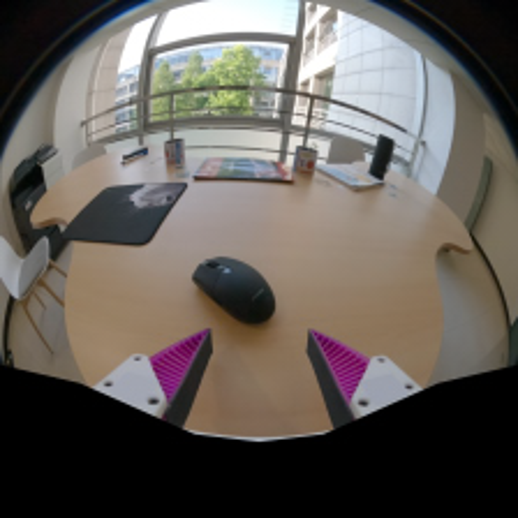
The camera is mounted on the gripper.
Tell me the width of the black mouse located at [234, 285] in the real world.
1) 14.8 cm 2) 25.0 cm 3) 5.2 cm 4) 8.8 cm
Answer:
3
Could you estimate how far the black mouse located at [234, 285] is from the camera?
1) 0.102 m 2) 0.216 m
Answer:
2
